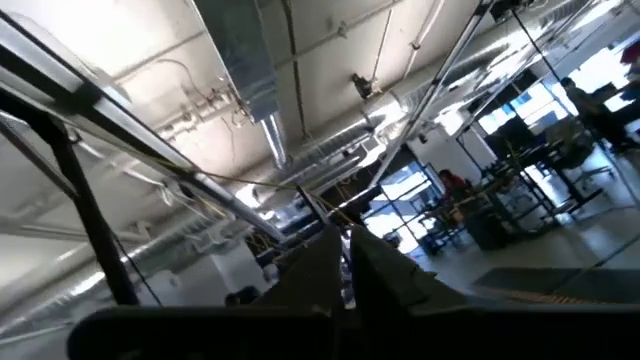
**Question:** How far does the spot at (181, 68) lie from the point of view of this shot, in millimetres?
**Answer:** 2364 millimetres

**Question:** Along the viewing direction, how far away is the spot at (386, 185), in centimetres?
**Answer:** 545.7 centimetres

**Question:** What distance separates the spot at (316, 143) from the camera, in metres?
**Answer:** 4.401 metres

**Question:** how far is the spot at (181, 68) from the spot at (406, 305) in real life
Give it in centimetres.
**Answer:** 265.7 centimetres

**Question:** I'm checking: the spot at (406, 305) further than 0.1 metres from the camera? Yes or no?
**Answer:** no

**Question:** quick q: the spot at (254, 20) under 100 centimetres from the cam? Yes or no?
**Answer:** no

